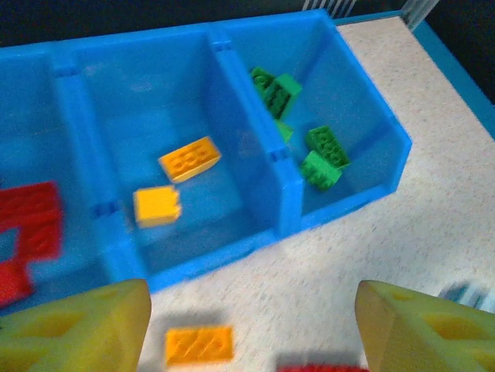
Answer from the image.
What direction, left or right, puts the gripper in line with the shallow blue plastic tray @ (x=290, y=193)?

To line up with the shallow blue plastic tray @ (x=290, y=193), the gripper must shift right.

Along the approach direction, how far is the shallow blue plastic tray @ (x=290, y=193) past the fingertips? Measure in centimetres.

In the gripper's forward direction, the gap from the tips to the shallow blue plastic tray @ (x=290, y=193) measures 17.1 cm.

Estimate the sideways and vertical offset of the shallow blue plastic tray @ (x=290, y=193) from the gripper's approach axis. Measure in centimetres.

In the gripper's own frame, pointing the fingers straight at the shallow blue plastic tray @ (x=290, y=193) calls for a shift of 3.4 cm right and 5.6 cm down.

